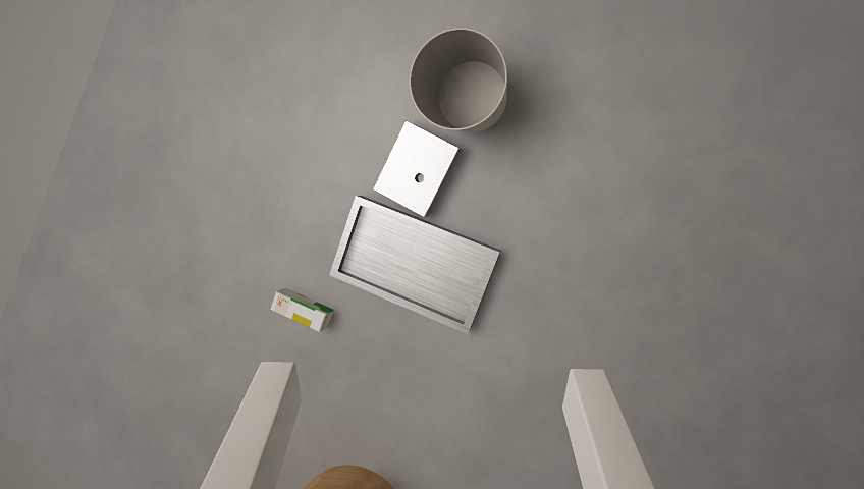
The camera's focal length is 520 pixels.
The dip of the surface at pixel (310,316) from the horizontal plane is 0 degrees.
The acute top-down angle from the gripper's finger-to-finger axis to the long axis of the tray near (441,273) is 19 degrees.
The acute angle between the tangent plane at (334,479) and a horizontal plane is 88 degrees.
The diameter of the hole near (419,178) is 0.9 cm.
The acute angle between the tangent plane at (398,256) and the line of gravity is 90 degrees.
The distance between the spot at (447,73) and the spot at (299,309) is 25.2 cm.
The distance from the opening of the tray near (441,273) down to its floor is 0.8 cm.
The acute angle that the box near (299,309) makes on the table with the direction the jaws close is 19 degrees.
